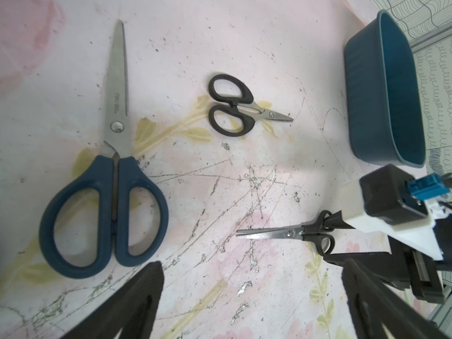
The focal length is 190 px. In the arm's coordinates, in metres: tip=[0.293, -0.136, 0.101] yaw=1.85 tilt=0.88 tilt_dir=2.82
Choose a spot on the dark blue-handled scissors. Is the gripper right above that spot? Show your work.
Dark blue-handled scissors: pixel (96, 178)
Spot straight below the gripper: (197, 247)
Gap right in the picture ≈ -0.073 m
Gap up in the picture ≈ 0.047 m
Picture right, in the arm's axes = (cos(yaw), sin(yaw)) = (cos(1.85), sin(1.85)) = (-0.276, 0.961)
Picture up, in the arm's axes = (-sin(yaw), cos(yaw)) = (-0.961, -0.276)
Move = gap right × picture right + gap up × picture up = -0.073 × (-0.276, 0.961) + 0.047 × (-0.961, -0.276) = (-0.025, -0.083) m
New position = tip + move = (0.293, -0.136) + (-0.025, -0.083) = (0.268, -0.219) m
Distance to move = √((-0.025)² + (-0.083)²) = 0.087 m
Lined up (within 0.02 m)? 0.087 ≥ 0.02, so no
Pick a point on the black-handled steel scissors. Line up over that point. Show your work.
Black-handled steel scissors: pixel (238, 102)
Spot straight below the gripper: (197, 247)
Gap right in the picture ≈ 0.032 m
Gap up in the picture ≈ 0.131 m
Picture right, in the arm's axes = (cos(yaw), sin(yaw)) = (cos(1.85), sin(1.85)) = (-0.276, 0.961)
Picture up, in the arm's axes = (-sin(yaw), cos(yaw)) = (-0.961, -0.276)
Move = gap right × picture right + gap up × picture up = 0.032 × (-0.276, 0.961) + 0.131 × (-0.961, -0.276) = (-0.135, -0.005) m
New position = tip + move = (0.293, -0.136) + (-0.135, -0.005) = (0.158, -0.141) m
Distance to move = √((-0.135)² + (-0.005)²) = 0.135 m
Lined up to begin with (within 0.02 m)? 0.135 ≥ 0.02, so no
